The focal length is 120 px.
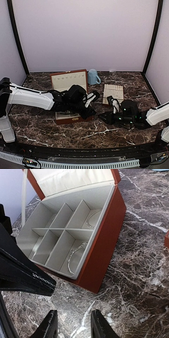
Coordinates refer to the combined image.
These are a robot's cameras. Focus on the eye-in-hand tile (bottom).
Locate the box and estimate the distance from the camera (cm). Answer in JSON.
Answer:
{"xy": [105, 239], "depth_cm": 16.6}

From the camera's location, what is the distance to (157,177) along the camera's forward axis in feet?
0.713

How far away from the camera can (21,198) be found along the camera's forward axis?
23.36 inches

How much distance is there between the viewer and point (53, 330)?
78 mm

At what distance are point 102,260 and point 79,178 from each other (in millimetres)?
176

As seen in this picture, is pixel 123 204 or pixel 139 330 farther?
pixel 123 204

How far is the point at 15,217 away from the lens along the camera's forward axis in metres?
0.607

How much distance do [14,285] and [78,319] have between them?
0.113 metres

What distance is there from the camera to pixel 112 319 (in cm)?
14.3

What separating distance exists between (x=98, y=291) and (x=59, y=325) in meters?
0.087

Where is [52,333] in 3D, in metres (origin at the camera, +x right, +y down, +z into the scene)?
(-0.022, 0.058, 0.072)

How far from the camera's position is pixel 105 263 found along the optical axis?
176mm

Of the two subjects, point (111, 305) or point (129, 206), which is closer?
point (111, 305)

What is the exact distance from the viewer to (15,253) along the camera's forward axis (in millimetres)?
85

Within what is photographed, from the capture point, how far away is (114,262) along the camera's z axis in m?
0.184

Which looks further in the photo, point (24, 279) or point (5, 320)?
point (5, 320)

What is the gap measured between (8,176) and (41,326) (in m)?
0.751

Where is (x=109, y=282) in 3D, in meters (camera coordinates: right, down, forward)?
(0.037, 0.043, 0.172)
